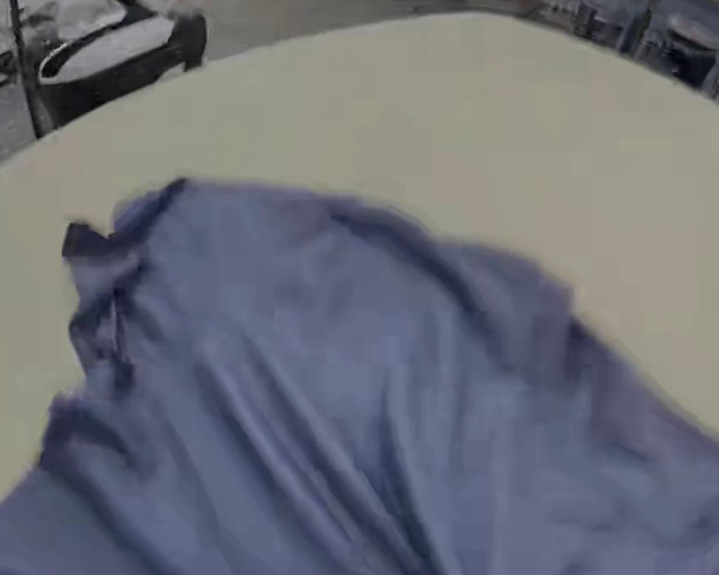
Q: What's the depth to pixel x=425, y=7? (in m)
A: 3.694
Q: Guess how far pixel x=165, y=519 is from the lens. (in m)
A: 0.158
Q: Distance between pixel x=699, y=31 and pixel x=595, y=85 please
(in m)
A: 2.057
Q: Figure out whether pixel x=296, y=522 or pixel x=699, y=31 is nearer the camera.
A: pixel x=296, y=522
